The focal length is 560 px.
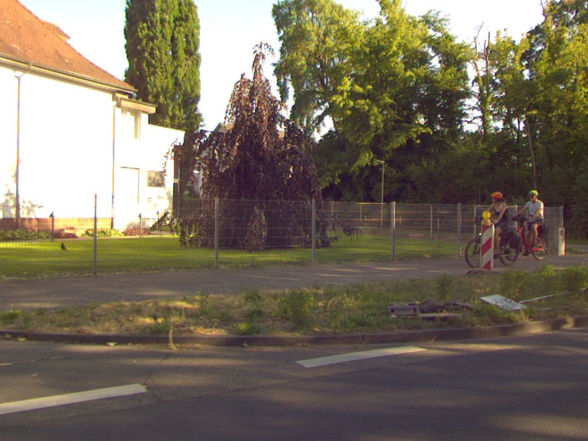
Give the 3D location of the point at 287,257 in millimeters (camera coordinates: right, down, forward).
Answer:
(-144, 862, 13513)

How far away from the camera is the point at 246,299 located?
7.99 meters

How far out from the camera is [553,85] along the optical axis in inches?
1232

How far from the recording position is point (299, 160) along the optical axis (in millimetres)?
19826

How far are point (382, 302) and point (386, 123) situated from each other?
105 feet

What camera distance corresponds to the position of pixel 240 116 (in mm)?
19215

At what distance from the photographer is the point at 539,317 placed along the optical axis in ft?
24.2

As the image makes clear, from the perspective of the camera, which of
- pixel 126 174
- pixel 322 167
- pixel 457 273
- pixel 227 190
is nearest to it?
pixel 457 273

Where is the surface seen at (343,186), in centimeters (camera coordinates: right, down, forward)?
(359, -243, 4052)

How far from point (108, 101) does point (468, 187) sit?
2193cm

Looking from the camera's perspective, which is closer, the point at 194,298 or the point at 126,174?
the point at 194,298

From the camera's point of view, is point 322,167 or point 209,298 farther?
point 322,167

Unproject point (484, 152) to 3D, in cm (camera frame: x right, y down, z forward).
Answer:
(1284, -439, 3701)

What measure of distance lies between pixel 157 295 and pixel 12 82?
18713mm

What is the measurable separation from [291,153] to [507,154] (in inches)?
984

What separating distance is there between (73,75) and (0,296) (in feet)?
65.2

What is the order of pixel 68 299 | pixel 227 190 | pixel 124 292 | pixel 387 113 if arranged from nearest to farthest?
pixel 68 299 < pixel 124 292 < pixel 227 190 < pixel 387 113

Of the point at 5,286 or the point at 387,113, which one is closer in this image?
the point at 5,286

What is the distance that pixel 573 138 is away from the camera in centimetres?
3538

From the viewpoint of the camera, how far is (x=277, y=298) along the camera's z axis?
7242mm

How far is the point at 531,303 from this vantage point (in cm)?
757

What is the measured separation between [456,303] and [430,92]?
3637cm

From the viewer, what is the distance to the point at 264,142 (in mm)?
18407
